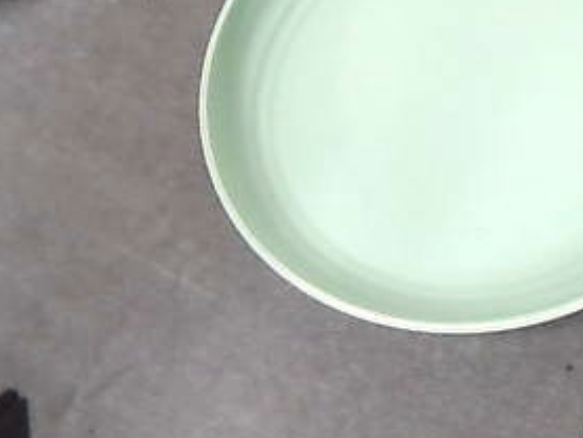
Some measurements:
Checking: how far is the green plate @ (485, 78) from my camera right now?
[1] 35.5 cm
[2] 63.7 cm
1
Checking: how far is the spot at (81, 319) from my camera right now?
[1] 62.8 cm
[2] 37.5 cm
2
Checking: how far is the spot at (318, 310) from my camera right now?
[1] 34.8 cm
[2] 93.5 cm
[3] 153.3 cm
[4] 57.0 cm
1
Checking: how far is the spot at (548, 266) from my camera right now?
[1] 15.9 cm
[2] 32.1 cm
2
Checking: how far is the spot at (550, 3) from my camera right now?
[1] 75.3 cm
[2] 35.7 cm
2
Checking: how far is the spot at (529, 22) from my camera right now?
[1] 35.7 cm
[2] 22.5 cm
1
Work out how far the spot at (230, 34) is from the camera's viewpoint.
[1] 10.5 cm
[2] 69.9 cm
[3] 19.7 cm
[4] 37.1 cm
4
